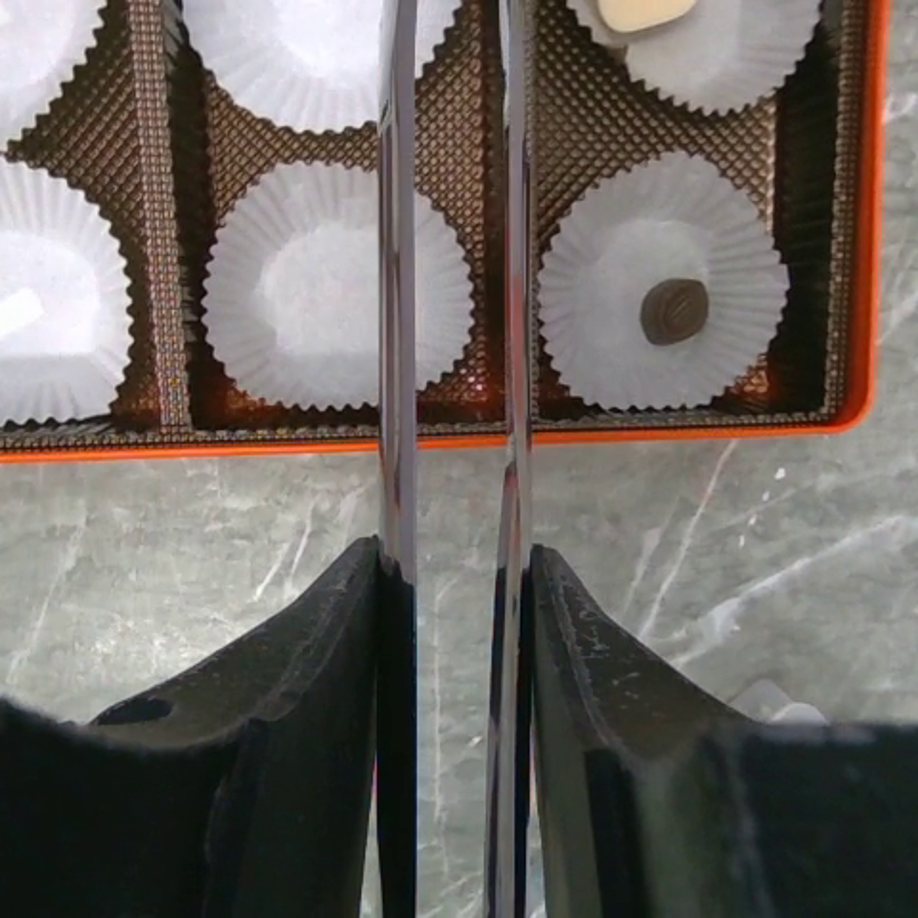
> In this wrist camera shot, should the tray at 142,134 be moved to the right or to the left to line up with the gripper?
Right.
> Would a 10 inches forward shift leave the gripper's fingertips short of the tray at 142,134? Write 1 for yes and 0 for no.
0
